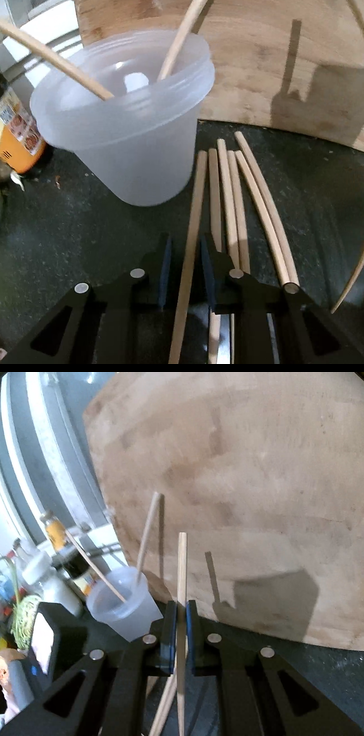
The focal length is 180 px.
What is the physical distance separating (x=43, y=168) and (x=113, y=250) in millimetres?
122

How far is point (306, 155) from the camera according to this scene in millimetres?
158

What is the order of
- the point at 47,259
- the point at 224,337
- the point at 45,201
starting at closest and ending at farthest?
1. the point at 224,337
2. the point at 47,259
3. the point at 45,201

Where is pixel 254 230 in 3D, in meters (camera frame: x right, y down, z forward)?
(0.053, 0.036, 0.125)

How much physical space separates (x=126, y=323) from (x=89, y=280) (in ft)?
0.28

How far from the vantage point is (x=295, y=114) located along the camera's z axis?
0.515 feet

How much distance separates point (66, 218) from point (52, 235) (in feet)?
0.07

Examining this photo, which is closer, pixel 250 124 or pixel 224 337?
pixel 224 337

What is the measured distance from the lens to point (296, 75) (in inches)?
4.87

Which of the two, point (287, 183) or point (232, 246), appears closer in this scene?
point (232, 246)

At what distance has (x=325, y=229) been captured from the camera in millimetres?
123

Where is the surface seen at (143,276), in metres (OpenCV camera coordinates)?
(-0.017, 0.042, 0.074)

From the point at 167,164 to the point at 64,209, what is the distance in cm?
10.8

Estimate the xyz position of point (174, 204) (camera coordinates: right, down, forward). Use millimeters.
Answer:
(-6, 17, 138)

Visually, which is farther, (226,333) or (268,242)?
(268,242)

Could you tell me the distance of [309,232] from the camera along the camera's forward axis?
4.82 inches

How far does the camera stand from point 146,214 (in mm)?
134

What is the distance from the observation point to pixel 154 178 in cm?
10.3

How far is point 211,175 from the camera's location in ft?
0.48

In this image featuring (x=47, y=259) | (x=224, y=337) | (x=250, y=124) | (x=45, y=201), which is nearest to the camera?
(x=224, y=337)

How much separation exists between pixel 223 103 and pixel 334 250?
0.17m

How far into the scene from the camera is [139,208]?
13.6 centimetres

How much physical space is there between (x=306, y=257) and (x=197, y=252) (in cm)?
8.9
